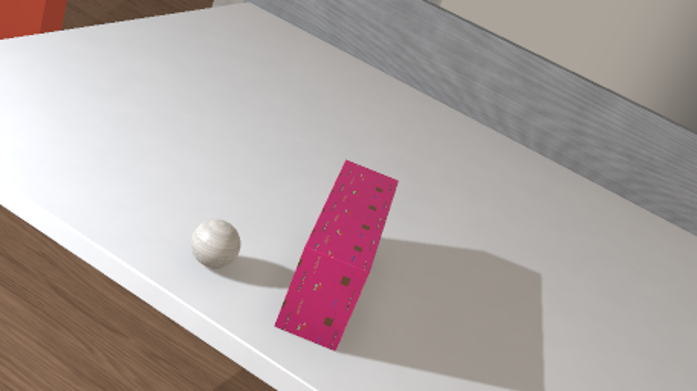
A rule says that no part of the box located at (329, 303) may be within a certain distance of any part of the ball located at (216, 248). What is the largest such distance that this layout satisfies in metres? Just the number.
0.071
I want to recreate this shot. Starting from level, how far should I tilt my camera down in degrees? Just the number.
25
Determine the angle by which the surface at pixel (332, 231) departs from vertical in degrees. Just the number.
90
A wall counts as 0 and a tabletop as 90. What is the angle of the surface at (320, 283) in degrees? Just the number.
0
